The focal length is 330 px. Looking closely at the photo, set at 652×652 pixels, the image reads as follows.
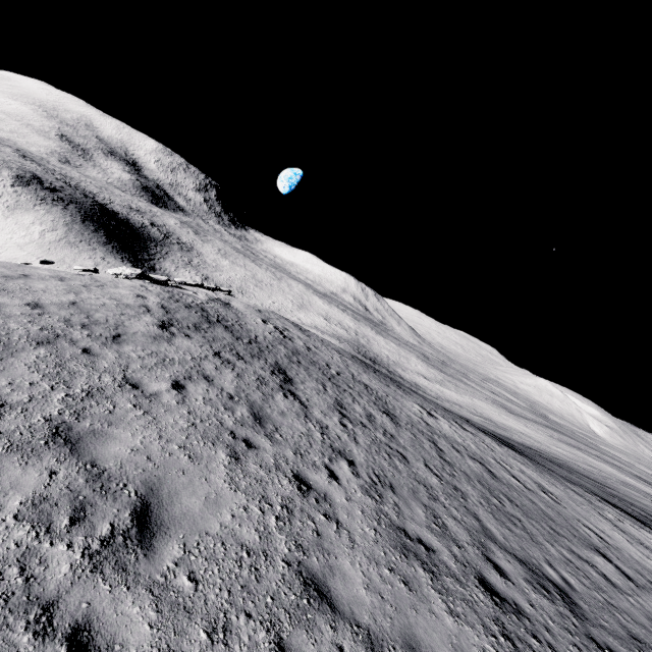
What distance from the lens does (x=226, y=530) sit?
15.1 ft

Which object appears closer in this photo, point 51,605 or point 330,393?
point 51,605

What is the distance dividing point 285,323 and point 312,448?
1698 cm

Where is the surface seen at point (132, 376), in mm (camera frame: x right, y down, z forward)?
(-4231, 1105, 7145)

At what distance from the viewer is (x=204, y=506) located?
478 cm

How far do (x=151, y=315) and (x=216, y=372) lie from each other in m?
3.88

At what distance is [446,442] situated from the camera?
48.3 ft

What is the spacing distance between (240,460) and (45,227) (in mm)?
74080

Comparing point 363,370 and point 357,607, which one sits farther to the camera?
point 363,370

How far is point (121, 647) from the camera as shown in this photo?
2902 millimetres

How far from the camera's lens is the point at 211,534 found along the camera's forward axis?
14.5 feet

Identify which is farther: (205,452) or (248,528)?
(205,452)

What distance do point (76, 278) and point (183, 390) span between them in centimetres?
853

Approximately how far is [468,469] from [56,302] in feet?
48.2

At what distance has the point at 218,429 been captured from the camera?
22.4 ft

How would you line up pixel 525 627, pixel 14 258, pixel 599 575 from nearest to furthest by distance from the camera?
pixel 525 627 → pixel 599 575 → pixel 14 258

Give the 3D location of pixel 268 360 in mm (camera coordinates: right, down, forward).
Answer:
(-2326, 1379, 13172)

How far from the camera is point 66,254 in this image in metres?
56.1

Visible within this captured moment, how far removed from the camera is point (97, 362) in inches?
275

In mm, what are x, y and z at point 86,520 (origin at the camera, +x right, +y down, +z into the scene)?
(-2786, 2253, 3785)

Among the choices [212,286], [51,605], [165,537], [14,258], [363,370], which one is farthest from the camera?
[14,258]

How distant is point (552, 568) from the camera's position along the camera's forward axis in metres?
8.34

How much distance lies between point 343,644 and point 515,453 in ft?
71.3
